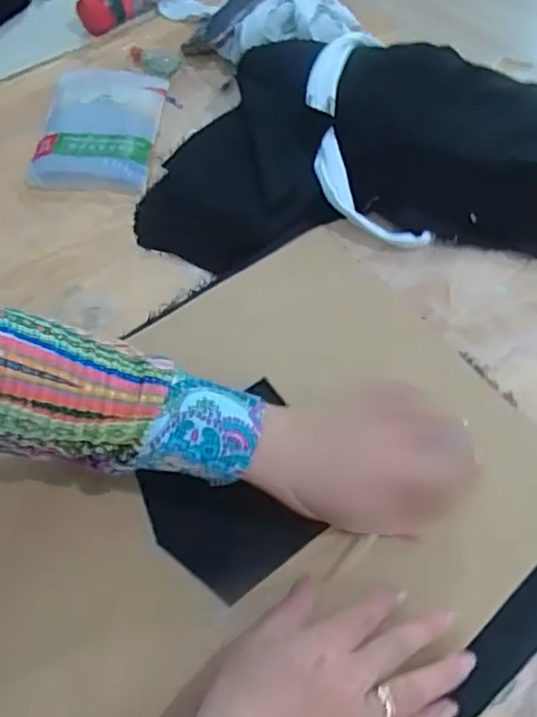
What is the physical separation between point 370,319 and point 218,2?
0.511m

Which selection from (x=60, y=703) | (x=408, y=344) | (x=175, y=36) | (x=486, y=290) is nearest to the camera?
(x=60, y=703)

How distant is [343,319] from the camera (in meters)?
0.484

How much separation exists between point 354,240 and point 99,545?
1.073 feet

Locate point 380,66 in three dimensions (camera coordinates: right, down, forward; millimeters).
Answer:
(106, -275, 579)

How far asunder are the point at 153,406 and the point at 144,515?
0.091 m

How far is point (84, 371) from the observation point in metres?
0.366

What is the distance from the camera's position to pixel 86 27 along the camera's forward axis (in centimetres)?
74.9

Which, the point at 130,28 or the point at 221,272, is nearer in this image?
the point at 221,272

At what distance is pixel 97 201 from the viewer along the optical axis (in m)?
0.600

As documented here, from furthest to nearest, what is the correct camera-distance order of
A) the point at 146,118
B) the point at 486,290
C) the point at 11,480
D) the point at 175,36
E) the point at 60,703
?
the point at 175,36, the point at 146,118, the point at 486,290, the point at 11,480, the point at 60,703

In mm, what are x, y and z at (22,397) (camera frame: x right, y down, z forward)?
(-133, 20, 357)

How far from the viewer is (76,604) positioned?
1.307 feet

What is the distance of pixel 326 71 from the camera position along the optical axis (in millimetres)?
577

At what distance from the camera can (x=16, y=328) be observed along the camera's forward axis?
36.3 centimetres

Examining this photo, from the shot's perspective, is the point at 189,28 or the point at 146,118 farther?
the point at 189,28

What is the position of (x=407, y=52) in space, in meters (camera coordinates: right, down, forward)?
(0.133, -0.292, 0.586)

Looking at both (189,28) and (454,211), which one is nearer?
(454,211)

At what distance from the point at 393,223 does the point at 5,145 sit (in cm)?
39.9

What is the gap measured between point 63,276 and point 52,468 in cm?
19.3

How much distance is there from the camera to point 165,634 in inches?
15.11

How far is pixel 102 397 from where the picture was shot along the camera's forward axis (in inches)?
14.40

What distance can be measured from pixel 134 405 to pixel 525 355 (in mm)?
313
